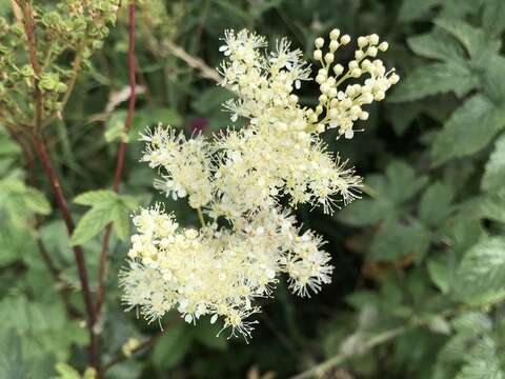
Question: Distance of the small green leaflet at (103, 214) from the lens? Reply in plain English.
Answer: The distance between the camera and the small green leaflet at (103, 214) comes out to 336 millimeters.

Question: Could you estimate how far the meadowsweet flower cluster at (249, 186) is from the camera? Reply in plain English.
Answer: The depth at the meadowsweet flower cluster at (249, 186) is 290 millimeters.

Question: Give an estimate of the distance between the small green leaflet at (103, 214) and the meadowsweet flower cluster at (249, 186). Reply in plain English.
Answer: The direct distance between the small green leaflet at (103, 214) and the meadowsweet flower cluster at (249, 186) works out to 68 millimeters.

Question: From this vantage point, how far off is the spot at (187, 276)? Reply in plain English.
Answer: The distance between the camera and the spot at (187, 276) comes out to 286 millimeters.

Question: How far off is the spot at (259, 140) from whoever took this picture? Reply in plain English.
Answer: The photo places the spot at (259, 140) at a depth of 288 millimeters.

